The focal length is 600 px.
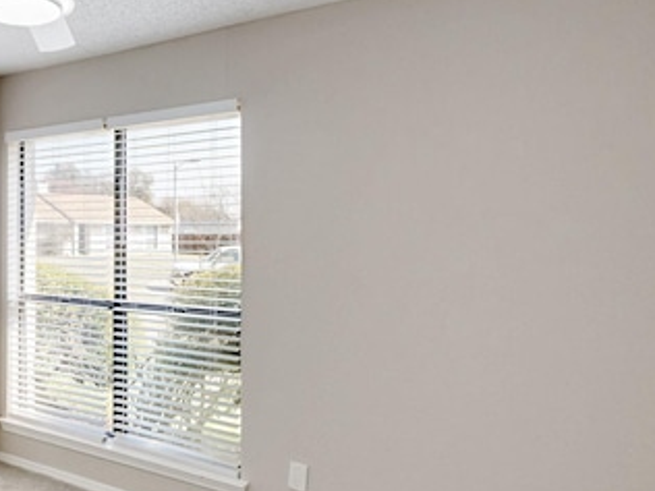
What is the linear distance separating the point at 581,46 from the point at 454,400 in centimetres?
135

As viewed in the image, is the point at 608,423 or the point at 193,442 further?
the point at 193,442

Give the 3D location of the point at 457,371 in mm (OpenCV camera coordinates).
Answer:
(465, 481, 2451)

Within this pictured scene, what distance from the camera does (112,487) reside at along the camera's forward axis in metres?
3.09

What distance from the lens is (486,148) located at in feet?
7.90

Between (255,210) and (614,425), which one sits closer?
(614,425)

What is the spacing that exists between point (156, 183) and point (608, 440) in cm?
221

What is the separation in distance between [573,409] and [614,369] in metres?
0.19

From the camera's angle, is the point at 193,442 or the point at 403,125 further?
the point at 193,442

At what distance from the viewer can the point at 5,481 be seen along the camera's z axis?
313 cm

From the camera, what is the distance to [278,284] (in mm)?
2731

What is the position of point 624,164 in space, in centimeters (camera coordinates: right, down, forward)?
(95, -27, 224)

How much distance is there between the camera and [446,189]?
2461 mm

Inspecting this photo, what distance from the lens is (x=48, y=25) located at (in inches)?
64.0

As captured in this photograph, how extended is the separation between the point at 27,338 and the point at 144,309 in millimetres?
977

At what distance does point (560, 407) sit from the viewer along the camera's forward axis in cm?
233

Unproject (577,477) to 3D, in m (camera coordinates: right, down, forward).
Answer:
(0.83, 0.80, 2.31)

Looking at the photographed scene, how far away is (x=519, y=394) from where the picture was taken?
7.80ft

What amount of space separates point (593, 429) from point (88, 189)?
262 centimetres

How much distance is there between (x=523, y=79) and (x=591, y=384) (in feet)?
3.60

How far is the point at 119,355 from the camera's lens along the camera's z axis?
3.17m
